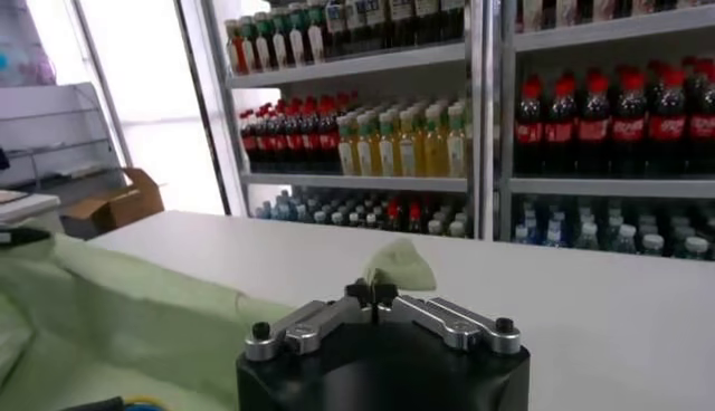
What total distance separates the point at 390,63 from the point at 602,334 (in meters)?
0.891

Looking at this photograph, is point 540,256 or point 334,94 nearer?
point 540,256

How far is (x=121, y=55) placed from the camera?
7.967ft

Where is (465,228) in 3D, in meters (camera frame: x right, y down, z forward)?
(0.317, 0.065, 1.115)

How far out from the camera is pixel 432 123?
1062 mm

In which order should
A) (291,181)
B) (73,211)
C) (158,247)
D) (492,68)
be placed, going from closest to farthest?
(158,247), (492,68), (291,181), (73,211)

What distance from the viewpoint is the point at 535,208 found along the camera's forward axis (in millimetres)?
1150

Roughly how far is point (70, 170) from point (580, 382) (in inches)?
134.42

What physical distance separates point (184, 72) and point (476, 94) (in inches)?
79.72

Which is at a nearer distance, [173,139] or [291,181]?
[291,181]

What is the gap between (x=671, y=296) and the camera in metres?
0.376

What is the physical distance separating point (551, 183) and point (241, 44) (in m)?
1.102

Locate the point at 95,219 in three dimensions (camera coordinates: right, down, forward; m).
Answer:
(-1.770, 0.084, 2.413)

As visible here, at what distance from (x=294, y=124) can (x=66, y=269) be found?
959 mm

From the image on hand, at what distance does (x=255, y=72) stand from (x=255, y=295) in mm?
1050

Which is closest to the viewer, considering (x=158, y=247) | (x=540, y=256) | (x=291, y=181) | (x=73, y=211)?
(x=540, y=256)

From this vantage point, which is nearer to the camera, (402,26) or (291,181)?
(402,26)

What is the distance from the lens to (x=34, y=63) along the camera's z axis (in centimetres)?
257.5

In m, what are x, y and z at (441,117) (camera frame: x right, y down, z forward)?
(0.234, -0.259, 1.063)

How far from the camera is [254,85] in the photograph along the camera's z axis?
1308mm

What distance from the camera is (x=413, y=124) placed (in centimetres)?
109.8

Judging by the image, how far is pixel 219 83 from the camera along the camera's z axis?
2136 mm

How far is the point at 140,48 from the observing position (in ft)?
7.658
